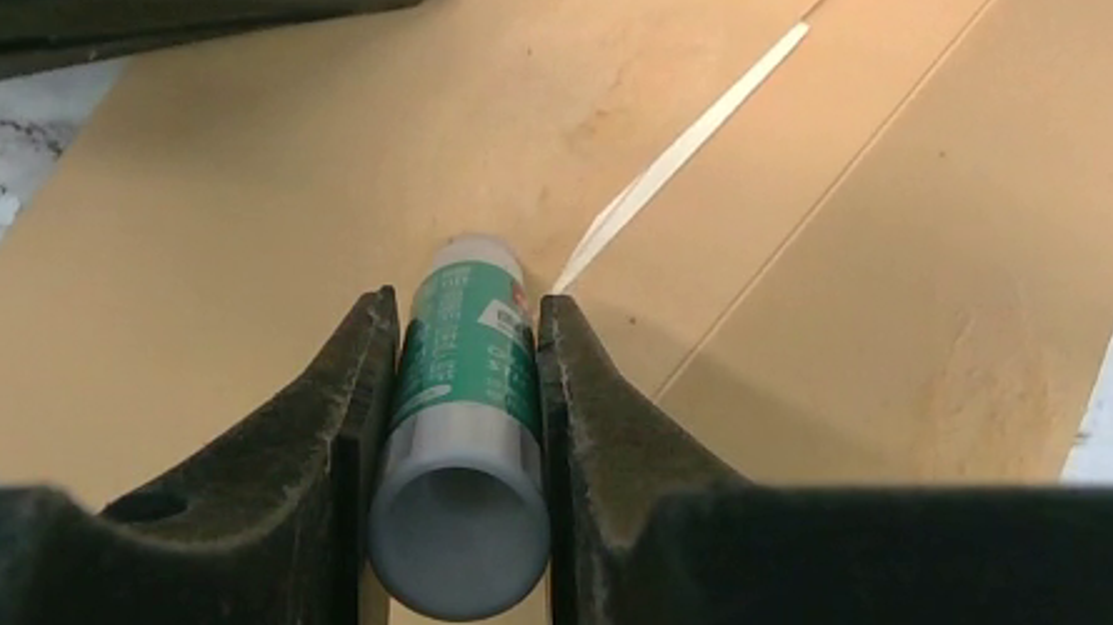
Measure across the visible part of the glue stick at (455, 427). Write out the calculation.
True size ≈ 1.7 cm
Opposite edges: (391, 427), (538, 427)
Size in pixels = 538 - 391 = 147 px
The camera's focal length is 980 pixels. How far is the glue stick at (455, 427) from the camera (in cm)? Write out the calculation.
Depth = focal length * true size / size in pixels = 980 * 1.7 / 147 = 11.3 cm
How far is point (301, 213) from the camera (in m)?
0.17
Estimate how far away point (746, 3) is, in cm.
16.5
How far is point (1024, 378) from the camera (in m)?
0.17
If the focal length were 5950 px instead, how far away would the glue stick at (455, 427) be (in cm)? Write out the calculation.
Depth = focal length * true size / size in pixels = 5950 * 1.7 / 147 = 68.8 cm
